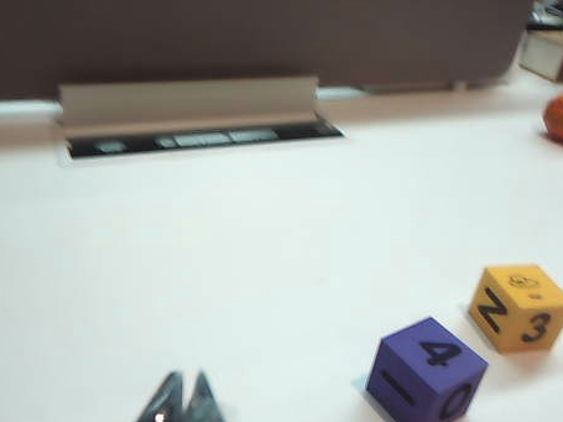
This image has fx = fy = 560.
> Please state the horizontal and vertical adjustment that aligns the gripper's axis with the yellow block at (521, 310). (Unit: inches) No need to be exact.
9 right, 9 down
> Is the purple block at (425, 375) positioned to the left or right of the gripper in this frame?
right
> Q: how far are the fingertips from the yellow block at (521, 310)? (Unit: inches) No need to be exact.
16
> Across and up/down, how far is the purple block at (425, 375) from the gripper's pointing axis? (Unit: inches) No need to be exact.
5 right, 8 down
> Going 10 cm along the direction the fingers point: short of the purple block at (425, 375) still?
Yes
